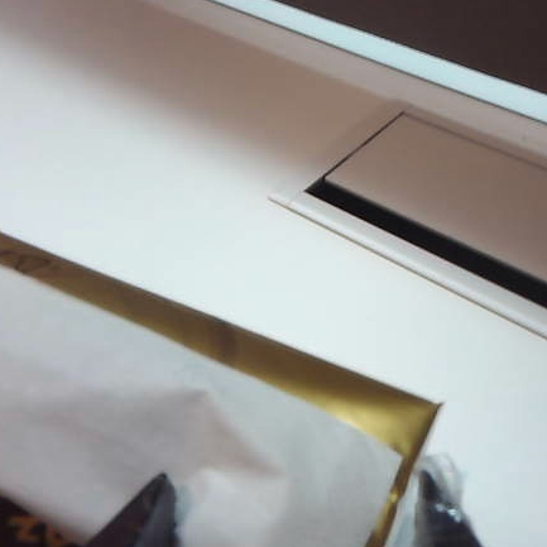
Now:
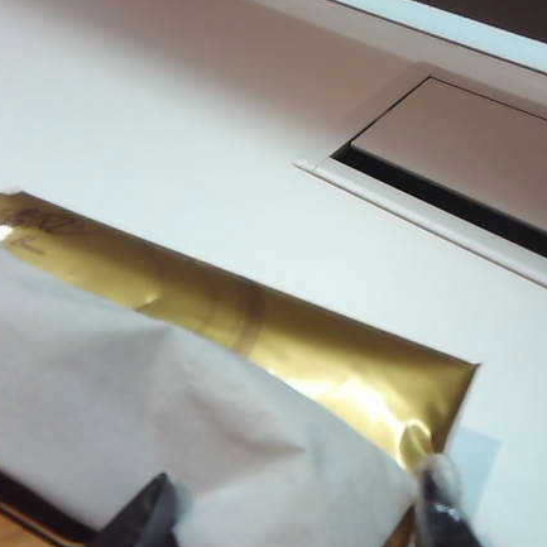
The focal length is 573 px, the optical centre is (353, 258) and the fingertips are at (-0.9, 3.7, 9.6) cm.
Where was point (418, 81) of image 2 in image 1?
[391, 117]
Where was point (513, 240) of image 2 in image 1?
[473, 271]
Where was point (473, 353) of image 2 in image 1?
[437, 387]
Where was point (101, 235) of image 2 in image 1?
[75, 276]
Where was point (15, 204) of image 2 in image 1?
out of view
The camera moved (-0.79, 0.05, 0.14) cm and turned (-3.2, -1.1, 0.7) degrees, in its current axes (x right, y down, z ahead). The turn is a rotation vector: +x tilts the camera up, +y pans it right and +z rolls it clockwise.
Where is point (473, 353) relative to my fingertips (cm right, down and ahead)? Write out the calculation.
Match in image 1: (437, 387)
Lens distortion: small
With the camera's turn undone = (437, 387) rotated by (3.2, 1.1, -0.7) degrees = (449, 353)
Shift in x = 449 - 473 = -24 px
Pixels from centre = 449 - 353 = 96 px
Depth = (focal length * move right - pixels from centre * move ahead) / shift = (573 * (-0.79) - 96 * 0.14) / (-24) = (-452.67 - 13.44) / (-24) = -466.11 / (-24) = 19.4 cm
Right of the camera = (x - centre x) * depth / focal length = (473 - 353) * 19.4 / 573 = 4.1 cm
Down from the camera = (y - centre y) * depth / focal length = (353 - 258) * 19.4 / 573 = 3.2 cm
From the fingertips = (right, down, depth) - fingertips = (4.1, 3.2, 19.4) - (-0.9, 3.7, 9.6) = (5.0, -0.5, 9.8) cm
Is that point where the fingertips would close? no
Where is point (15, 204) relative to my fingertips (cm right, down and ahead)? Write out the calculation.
Match in image 1: out of view, so can't triangulate
Depth ≈ 15.4 cm
Right of the camera = (x - centre x) * depth / focal length = (15 - 353) * 15.4 / 573 = -9.1 cm
Down from the camera = (y - centre y) * depth / focal length = (204 - 258) * 15.4 / 573 = -1.5 cm
From the fingertips = (right, down, depth) - fingertips = (-9.1, -1.5, 15.4) - (-0.9, 3.7, 9.6) = (-8.2, -5.2, 5.8) cm
Is that point where the fingertips would close? no
